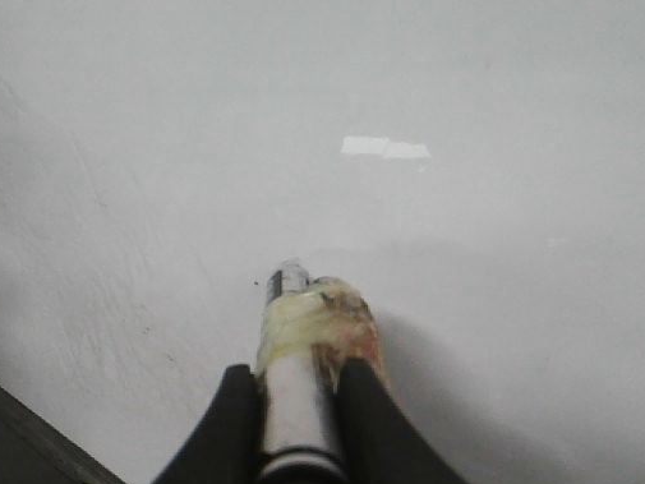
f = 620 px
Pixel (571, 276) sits 0.163 metres from the camera.
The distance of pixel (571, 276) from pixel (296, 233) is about 0.093 metres.
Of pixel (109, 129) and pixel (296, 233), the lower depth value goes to pixel (296, 233).
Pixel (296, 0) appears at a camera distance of 0.209 metres.
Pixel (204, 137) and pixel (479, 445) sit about 0.149 metres from each other.
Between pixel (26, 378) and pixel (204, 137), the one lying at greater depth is pixel (26, 378).
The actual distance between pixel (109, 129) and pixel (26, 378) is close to 0.181 metres.
